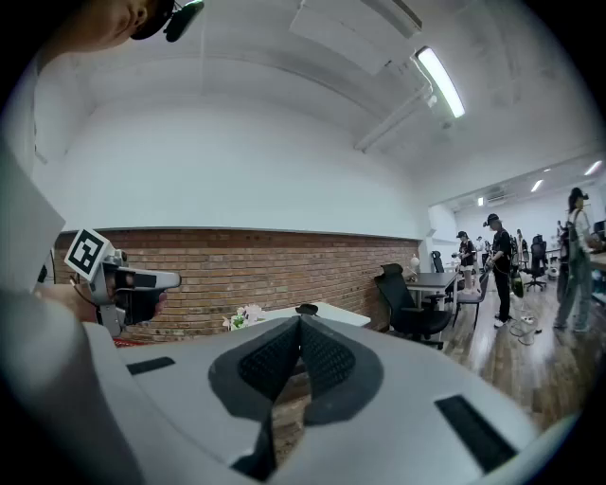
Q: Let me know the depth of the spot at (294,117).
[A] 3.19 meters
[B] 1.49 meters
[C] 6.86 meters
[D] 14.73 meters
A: B
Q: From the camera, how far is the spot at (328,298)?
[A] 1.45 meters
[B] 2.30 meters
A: A
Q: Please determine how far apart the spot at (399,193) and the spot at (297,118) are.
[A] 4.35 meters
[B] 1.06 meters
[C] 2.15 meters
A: C
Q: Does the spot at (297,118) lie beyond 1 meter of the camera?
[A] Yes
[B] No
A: A
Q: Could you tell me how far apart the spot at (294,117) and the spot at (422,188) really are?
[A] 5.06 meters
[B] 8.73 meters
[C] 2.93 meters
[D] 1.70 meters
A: C
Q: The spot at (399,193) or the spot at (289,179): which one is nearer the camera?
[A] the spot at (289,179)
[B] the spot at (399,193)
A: A
